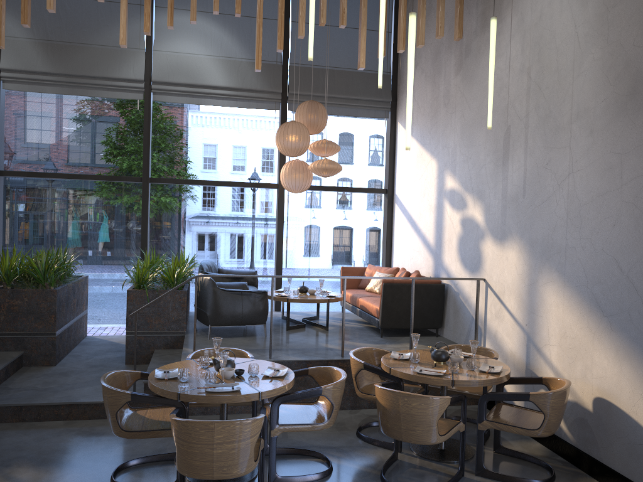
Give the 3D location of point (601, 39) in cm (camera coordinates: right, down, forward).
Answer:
(224, -160, 444)

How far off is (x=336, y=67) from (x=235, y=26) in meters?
1.69

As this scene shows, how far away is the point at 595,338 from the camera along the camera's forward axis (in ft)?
14.5

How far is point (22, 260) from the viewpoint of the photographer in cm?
678

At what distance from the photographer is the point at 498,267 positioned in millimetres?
5890

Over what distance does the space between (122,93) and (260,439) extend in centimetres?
630

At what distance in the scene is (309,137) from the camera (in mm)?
7429

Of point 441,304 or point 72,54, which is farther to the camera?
point 72,54

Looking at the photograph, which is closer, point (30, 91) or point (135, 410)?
point (135, 410)

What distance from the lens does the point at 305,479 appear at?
4136mm

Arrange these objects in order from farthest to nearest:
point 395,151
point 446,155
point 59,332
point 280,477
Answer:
point 395,151
point 446,155
point 59,332
point 280,477

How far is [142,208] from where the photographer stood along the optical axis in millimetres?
8400

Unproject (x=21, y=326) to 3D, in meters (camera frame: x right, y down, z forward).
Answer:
(-3.46, 0.99, 6.42)

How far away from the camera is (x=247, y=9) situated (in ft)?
28.4

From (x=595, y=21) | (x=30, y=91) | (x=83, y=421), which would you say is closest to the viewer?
(x=595, y=21)

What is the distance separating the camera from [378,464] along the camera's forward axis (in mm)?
4508

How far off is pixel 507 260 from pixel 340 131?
21.5 meters

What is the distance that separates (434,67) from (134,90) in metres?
4.41

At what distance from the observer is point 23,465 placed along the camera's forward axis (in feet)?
14.0

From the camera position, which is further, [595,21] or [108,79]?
[108,79]

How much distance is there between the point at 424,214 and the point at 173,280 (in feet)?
11.7

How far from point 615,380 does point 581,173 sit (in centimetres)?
168

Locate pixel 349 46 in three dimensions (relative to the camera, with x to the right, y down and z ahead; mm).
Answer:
(452, -3154, 9008)
